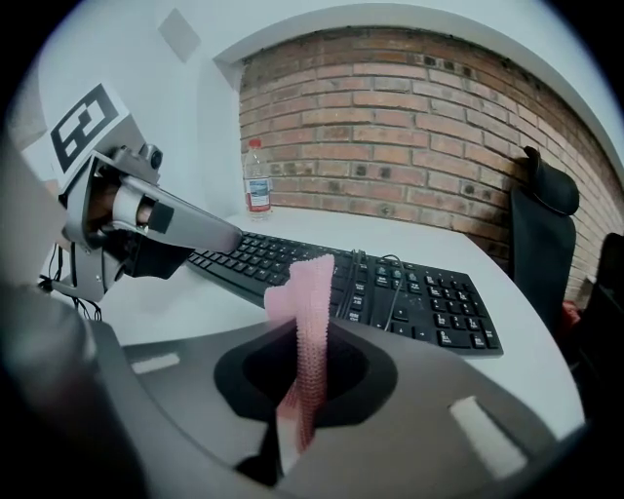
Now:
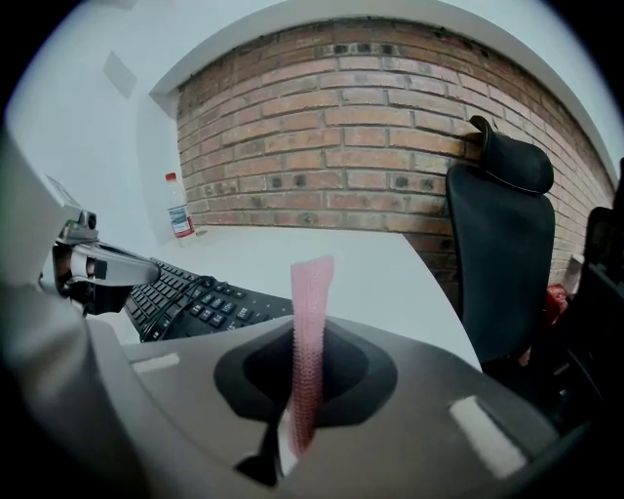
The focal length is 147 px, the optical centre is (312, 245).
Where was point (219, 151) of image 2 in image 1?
[297, 130]
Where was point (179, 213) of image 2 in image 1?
[262, 185]
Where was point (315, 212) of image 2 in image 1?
[394, 205]
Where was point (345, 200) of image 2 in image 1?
[423, 197]
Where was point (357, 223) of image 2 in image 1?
[429, 220]
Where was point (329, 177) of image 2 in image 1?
[413, 174]
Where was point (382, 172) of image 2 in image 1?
[456, 178]
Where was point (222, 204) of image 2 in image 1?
[291, 184]
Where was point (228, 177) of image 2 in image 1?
[305, 158]
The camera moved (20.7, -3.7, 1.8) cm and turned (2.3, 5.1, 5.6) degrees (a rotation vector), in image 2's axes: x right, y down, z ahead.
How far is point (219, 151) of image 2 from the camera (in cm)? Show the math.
In image 1: (297, 130)
Lens distortion: too large to triangulate
Estimated depth: about 43.4 cm
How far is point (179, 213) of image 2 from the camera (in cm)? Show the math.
In image 1: (262, 185)
Lens distortion: too large to triangulate
Estimated depth: about 33.8 cm
